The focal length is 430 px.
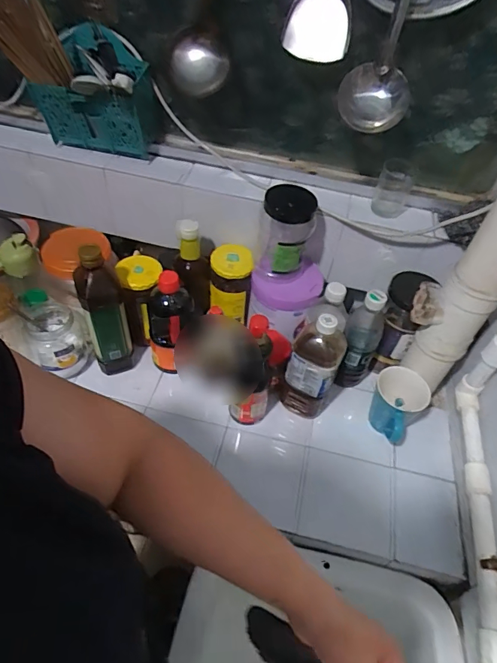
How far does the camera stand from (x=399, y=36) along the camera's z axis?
59.2 cm

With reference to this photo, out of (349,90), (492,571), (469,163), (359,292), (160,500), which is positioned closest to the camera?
(160,500)

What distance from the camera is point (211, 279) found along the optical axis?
2.686 ft

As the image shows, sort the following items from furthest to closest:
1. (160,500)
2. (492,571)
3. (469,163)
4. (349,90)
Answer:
1. (469,163)
2. (349,90)
3. (492,571)
4. (160,500)

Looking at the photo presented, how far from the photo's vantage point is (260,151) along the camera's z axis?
31.73 inches

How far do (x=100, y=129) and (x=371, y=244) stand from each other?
514 mm

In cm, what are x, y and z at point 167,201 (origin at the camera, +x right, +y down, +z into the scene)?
(-14.9, -24.0, 80.4)

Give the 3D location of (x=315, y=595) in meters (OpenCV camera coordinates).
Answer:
(0.056, 0.218, 0.358)

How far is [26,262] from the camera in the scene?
78.4cm

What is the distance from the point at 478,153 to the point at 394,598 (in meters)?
0.723

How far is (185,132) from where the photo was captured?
0.795 meters

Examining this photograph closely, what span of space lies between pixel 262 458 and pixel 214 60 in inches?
25.72

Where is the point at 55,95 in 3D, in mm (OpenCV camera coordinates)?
(-321, -392, 719)

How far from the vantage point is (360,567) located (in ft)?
2.246

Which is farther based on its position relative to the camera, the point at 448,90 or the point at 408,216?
the point at 408,216

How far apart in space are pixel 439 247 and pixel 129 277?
536 mm

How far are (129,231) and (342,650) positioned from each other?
77.7 cm

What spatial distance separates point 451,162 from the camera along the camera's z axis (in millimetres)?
738

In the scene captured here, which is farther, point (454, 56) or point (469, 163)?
point (469, 163)

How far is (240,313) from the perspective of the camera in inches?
34.35

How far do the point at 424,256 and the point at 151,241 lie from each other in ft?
1.737

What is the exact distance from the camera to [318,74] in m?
0.667

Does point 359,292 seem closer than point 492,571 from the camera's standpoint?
No
